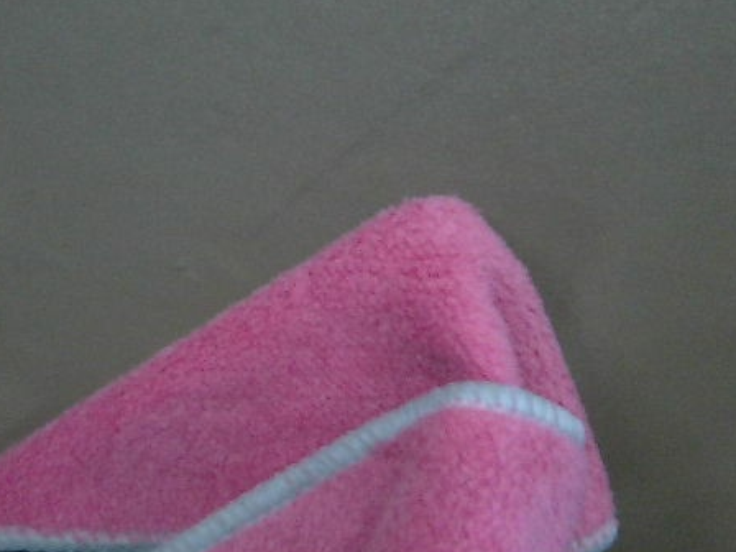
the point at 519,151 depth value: 176 millimeters.
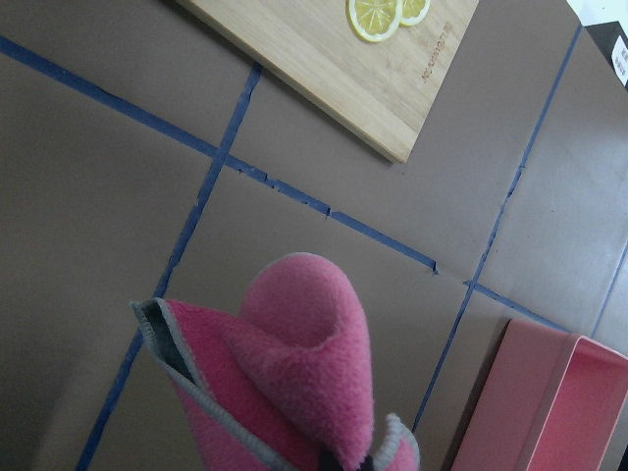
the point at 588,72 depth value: 670 millimeters.
